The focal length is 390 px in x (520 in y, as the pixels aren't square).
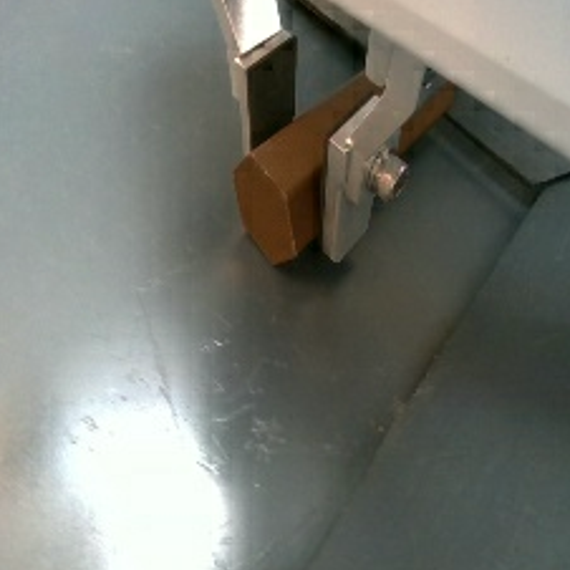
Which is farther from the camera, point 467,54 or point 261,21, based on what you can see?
point 261,21

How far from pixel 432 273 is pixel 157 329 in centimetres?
10.3

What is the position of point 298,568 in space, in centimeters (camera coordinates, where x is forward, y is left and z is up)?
(10.7, -0.4, -5.7)

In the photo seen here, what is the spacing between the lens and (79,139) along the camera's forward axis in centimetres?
16.0

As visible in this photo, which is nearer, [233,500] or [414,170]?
[233,500]

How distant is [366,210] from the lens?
0.443 ft

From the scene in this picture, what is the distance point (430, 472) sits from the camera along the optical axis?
0.100m

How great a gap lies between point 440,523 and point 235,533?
53 millimetres

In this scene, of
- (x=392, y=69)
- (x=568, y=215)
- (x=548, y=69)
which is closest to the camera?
(x=548, y=69)

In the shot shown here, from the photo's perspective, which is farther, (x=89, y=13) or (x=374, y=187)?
(x=89, y=13)

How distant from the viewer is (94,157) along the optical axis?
15.7 centimetres

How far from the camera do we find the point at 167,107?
0.173 m

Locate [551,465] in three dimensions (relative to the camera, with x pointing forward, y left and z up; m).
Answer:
(0.087, -0.059, -0.030)

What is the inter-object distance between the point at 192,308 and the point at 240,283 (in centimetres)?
1.8

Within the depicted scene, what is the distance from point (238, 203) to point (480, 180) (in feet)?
0.362

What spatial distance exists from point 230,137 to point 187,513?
0.113 metres

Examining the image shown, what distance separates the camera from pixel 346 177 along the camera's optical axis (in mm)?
115

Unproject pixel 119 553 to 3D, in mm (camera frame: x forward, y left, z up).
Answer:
(104, 43, -53)

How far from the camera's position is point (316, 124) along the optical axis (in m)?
0.138

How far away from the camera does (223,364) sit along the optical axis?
5.03 inches

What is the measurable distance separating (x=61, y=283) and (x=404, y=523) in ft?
0.391

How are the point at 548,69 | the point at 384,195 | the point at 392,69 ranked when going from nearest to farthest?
the point at 548,69 → the point at 392,69 → the point at 384,195

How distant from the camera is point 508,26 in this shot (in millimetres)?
61
